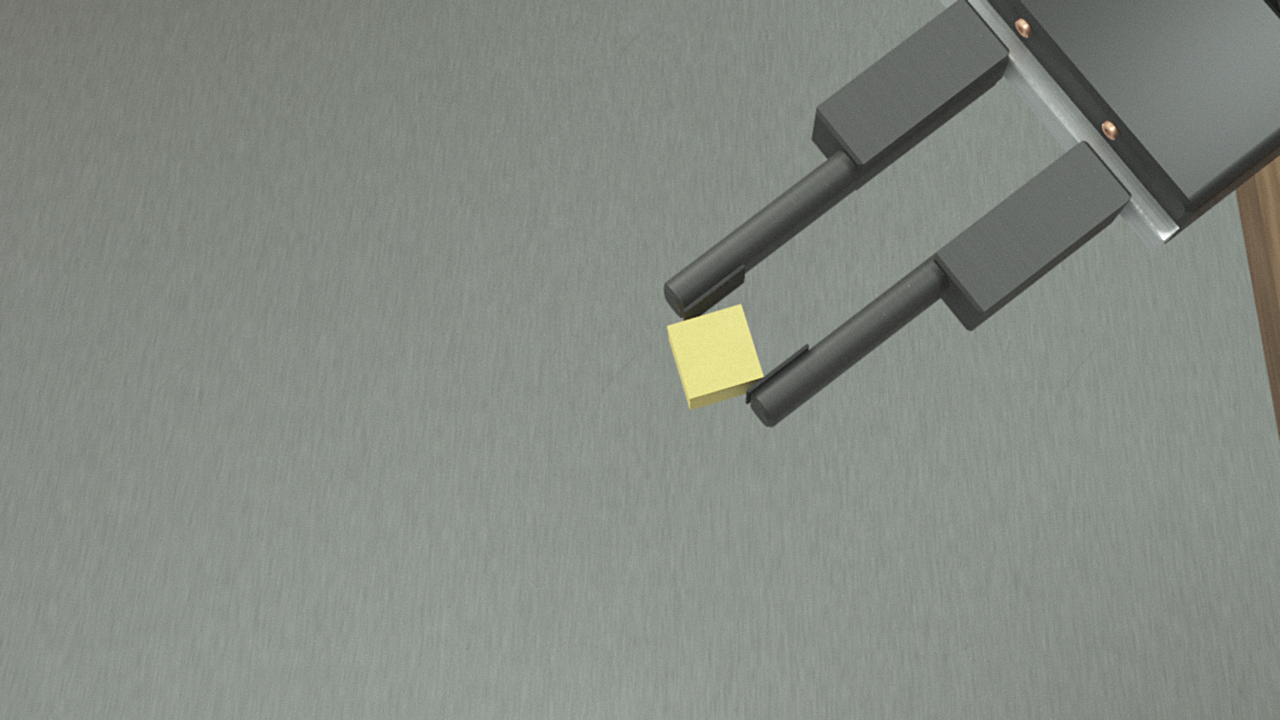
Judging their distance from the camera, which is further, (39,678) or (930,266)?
(39,678)

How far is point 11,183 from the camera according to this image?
1.864 metres

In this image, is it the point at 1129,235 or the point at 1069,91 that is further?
the point at 1129,235

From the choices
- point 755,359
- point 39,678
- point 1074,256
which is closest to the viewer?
point 755,359

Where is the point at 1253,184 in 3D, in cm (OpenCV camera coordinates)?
(19.8, -5.7, 66.1)

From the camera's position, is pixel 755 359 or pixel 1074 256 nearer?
pixel 755 359

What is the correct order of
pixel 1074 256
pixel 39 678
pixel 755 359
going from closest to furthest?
1. pixel 755 359
2. pixel 39 678
3. pixel 1074 256

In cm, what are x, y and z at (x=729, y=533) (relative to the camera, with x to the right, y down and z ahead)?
(7.0, 13.6, 160.9)

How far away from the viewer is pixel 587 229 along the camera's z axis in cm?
179.2

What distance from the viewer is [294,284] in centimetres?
177.7

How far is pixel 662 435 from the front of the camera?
5.464ft

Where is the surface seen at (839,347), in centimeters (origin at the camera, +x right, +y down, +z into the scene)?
(5.0, -0.3, 51.1)

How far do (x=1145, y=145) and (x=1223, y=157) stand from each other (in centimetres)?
1.9

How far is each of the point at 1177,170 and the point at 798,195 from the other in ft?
0.306

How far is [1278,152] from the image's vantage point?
0.525 metres

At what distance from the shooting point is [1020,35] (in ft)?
1.722

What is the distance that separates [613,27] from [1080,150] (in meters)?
1.446

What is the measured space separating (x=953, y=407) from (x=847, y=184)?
116.4 cm

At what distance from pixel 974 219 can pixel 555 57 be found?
425mm

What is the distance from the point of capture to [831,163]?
1.706 feet

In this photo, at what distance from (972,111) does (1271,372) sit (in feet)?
4.033

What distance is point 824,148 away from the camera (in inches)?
21.10

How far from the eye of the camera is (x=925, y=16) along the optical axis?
191.3cm
